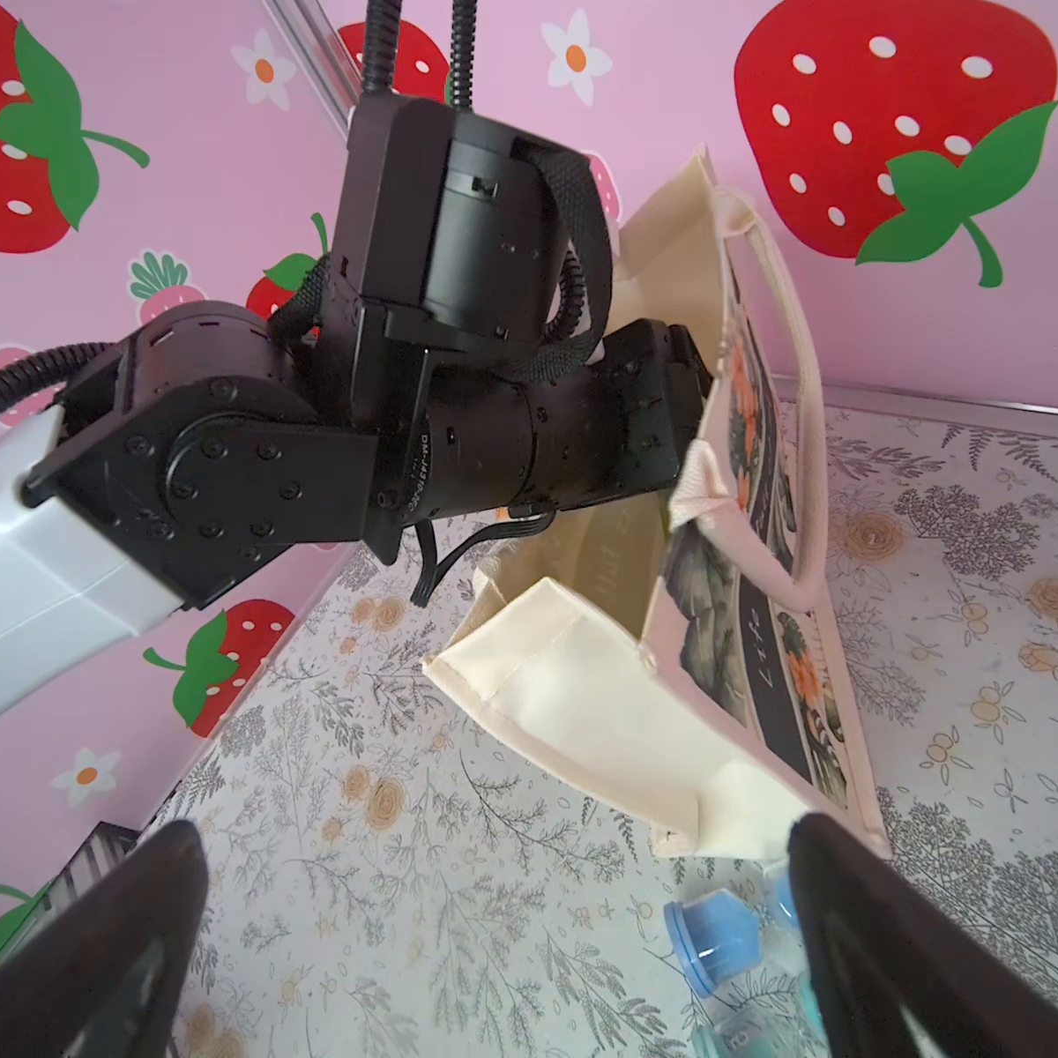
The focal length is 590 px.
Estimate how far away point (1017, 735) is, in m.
0.338
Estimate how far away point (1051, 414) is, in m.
0.431
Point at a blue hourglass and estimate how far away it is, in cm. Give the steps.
Location: (710, 933)
Edge pixels: (676, 955), (760, 927)
Span in the image = √((760 − 676)² + (955 − 927)²) = 89 px
Physical span ≈ 5.1 cm
Depth = focal length × physical span / span in the image = 590 × 5.1 / 89 = 33.8 cm
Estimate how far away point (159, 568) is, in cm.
16.5
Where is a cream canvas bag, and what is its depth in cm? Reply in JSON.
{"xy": [583, 695], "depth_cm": 26.2}
